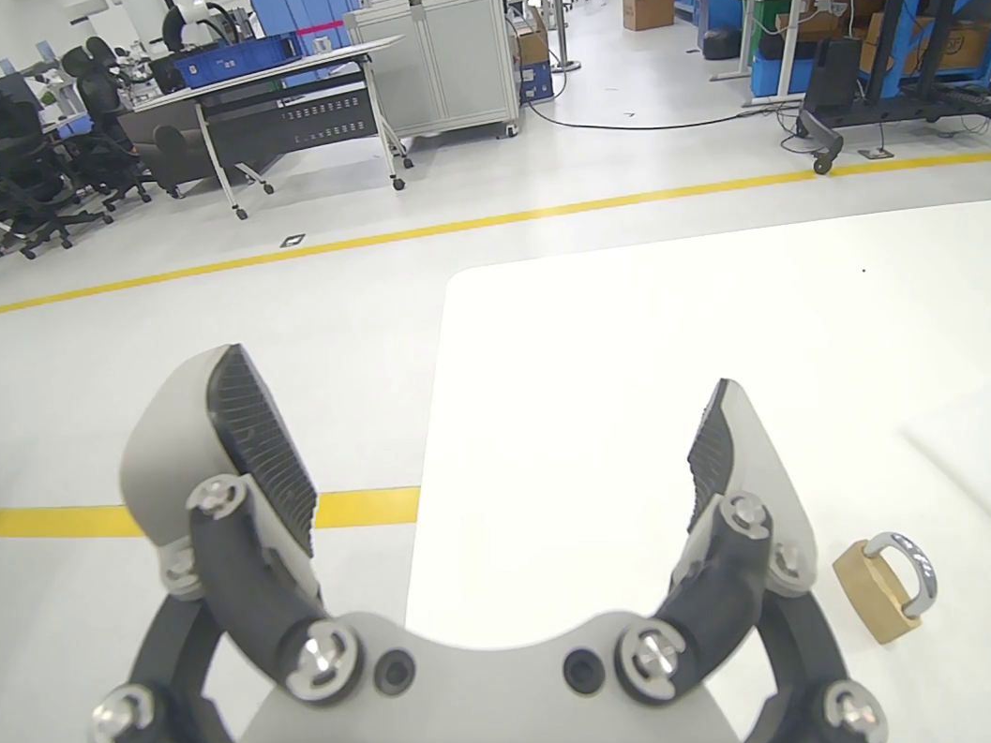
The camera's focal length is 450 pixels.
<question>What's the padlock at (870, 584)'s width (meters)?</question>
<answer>About 0.045 meters.</answer>
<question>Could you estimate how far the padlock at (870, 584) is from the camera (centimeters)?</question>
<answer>The depth is 22.2 centimeters.</answer>
